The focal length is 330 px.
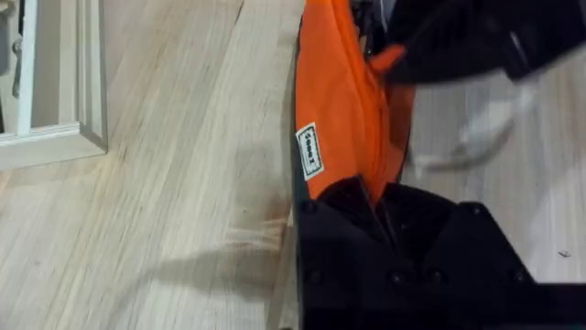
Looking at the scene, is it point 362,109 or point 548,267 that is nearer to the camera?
point 362,109

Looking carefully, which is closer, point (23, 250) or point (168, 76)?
point (23, 250)

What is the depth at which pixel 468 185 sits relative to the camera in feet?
0.930

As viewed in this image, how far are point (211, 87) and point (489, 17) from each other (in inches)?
9.32

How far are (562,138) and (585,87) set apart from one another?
0.065m

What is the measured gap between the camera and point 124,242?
10.23 inches

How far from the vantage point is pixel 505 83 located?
0.318 meters

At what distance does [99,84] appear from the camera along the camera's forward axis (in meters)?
0.294

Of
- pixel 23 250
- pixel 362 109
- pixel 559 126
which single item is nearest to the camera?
pixel 362 109

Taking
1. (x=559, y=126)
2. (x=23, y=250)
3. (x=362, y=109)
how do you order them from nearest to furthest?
1. (x=362, y=109)
2. (x=23, y=250)
3. (x=559, y=126)

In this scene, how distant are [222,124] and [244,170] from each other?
48 mm

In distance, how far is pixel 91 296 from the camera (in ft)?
0.810

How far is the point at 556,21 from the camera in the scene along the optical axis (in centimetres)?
10.6

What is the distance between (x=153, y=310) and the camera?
245 millimetres

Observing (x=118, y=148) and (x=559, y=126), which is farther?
(x=559, y=126)

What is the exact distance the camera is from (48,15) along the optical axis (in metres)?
0.292

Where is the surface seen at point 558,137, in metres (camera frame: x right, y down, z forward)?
(0.243, -0.028, 0.301)

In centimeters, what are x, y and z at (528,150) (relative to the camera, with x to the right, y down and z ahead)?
(21.2, -1.6, 29.6)

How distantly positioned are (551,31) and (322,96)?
0.128 m

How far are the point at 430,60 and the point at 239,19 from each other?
0.773ft

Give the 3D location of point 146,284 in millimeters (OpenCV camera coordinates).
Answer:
(-108, 87, 251)

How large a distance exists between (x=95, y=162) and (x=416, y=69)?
0.845 feet

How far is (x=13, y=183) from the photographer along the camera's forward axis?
0.272m
